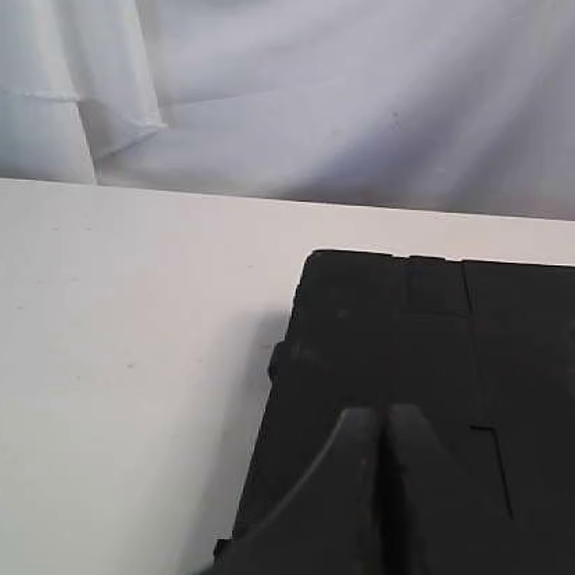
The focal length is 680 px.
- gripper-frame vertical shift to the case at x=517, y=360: 8.0 cm down
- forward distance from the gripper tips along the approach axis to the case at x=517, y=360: 21.7 cm
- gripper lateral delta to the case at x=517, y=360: 7.1 cm right
